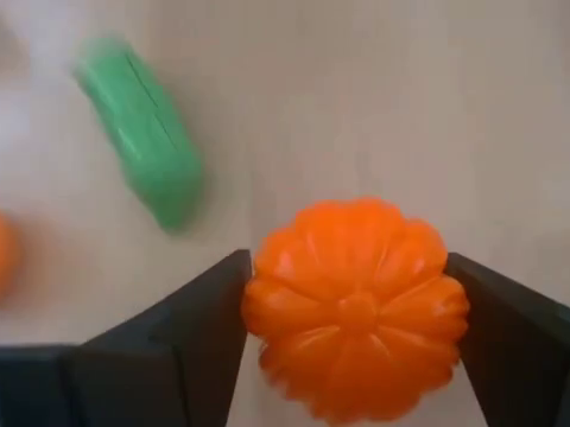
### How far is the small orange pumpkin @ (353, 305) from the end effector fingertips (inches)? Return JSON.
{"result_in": 1.1}

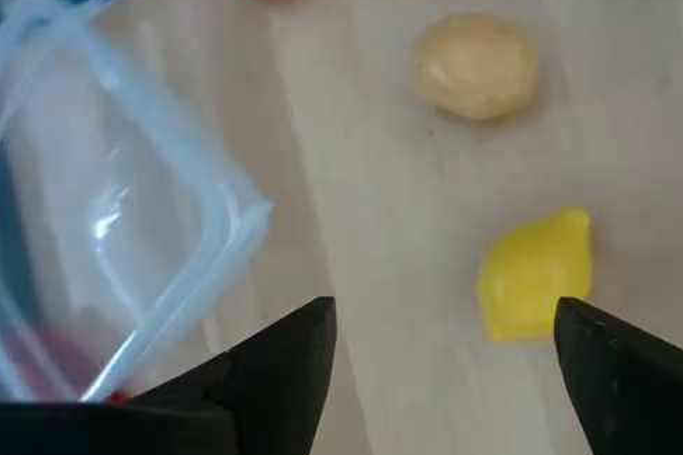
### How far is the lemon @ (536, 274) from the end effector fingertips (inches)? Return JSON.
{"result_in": 2.9}

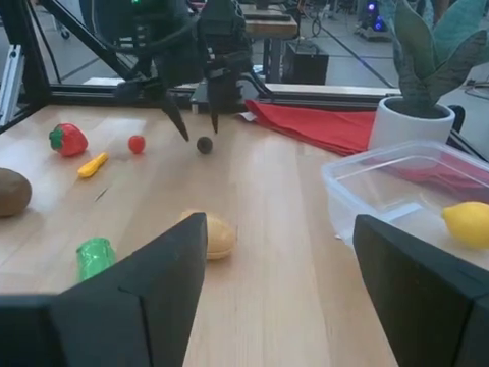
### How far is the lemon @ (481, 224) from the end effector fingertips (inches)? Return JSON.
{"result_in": 11.3}

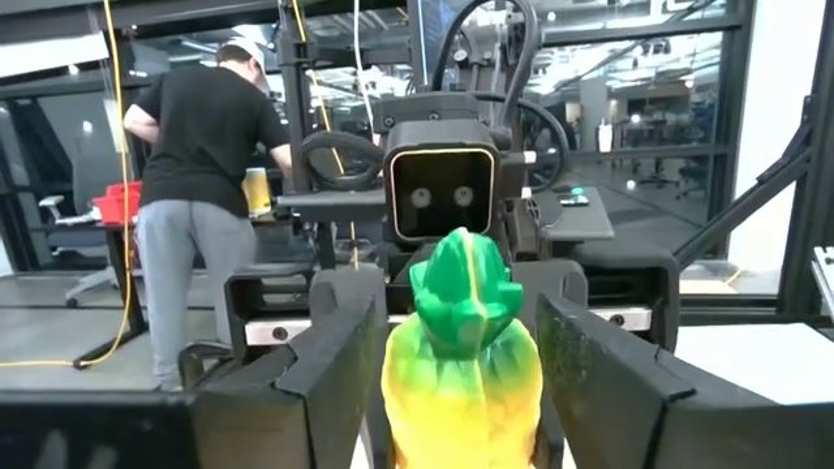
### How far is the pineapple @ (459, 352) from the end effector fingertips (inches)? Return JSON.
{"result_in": 0.8}

